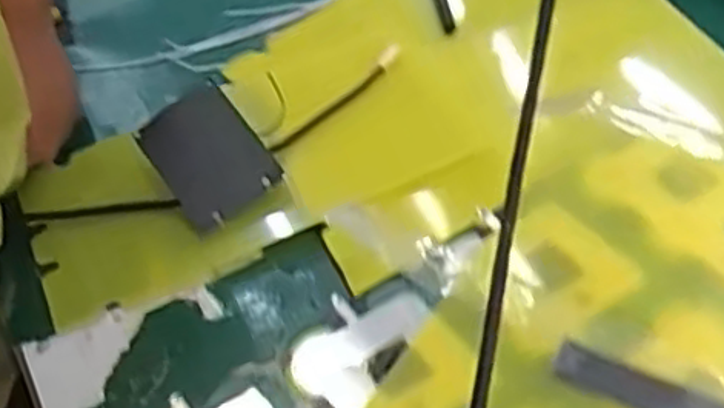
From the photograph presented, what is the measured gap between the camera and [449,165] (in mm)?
556

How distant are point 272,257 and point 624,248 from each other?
231mm

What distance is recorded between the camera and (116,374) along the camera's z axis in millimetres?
492

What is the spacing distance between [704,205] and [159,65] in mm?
409

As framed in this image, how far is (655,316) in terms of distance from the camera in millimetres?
338

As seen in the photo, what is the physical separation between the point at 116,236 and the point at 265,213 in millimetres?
90

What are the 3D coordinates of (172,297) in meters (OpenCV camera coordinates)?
(-0.106, 0.053, 0.524)

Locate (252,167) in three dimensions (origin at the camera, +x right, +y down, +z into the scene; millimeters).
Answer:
(-63, -21, 545)

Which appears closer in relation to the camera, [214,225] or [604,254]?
[604,254]

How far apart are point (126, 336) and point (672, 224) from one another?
29.4 cm

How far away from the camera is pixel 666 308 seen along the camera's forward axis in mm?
339

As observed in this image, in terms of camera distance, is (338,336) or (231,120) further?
(231,120)

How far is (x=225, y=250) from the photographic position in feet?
1.766

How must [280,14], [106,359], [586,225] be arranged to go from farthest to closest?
1. [280,14]
2. [106,359]
3. [586,225]

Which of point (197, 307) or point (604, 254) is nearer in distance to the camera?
point (604, 254)

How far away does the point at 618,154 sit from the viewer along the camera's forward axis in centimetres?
38.7

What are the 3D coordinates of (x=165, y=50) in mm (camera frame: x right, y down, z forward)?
(-139, -108, 664)

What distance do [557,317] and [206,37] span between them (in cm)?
41.1

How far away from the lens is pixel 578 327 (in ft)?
1.101

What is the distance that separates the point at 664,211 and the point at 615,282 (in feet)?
0.130

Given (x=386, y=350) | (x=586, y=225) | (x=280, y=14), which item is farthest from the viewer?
(x=280, y=14)

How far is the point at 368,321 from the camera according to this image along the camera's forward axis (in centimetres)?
34.4

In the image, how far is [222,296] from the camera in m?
0.527
